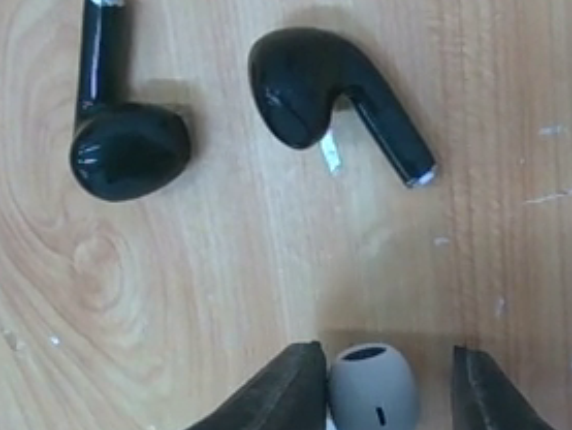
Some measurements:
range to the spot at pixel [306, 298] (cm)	15
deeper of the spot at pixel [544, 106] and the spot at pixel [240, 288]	spot at pixel [240, 288]
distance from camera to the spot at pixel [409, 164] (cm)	13
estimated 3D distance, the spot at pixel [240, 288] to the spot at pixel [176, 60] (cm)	4
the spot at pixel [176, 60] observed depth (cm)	15
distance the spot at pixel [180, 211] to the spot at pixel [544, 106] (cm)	6
